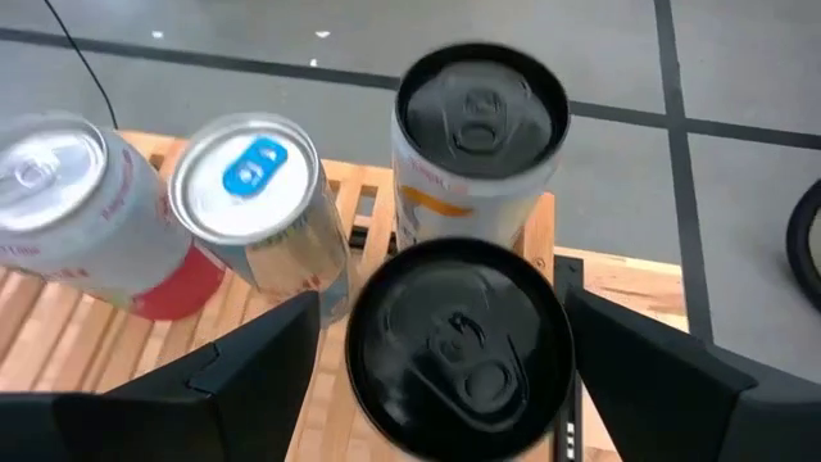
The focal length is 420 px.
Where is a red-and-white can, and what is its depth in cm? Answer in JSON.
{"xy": [64, 212], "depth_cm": 15.4}
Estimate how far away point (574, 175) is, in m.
1.481
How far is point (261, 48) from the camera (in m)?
1.751
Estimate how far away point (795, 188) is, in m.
1.465
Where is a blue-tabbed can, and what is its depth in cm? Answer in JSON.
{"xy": [263, 198], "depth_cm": 14.1}
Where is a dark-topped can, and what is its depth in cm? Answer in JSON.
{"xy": [458, 347], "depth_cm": 10.3}
